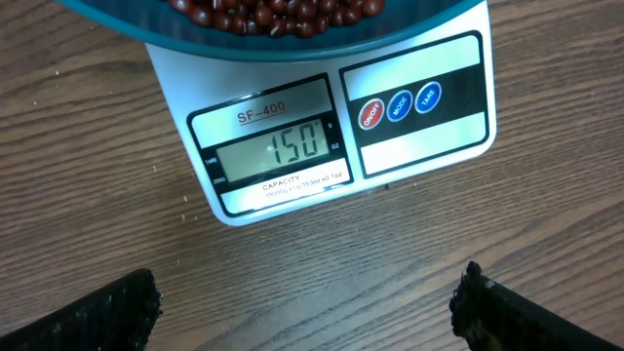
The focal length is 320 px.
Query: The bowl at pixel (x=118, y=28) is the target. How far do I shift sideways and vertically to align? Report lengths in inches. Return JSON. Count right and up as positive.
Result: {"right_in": -1.5, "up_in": 2.8}
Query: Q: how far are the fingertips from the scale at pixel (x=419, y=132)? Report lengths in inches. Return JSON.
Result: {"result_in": 4.0}
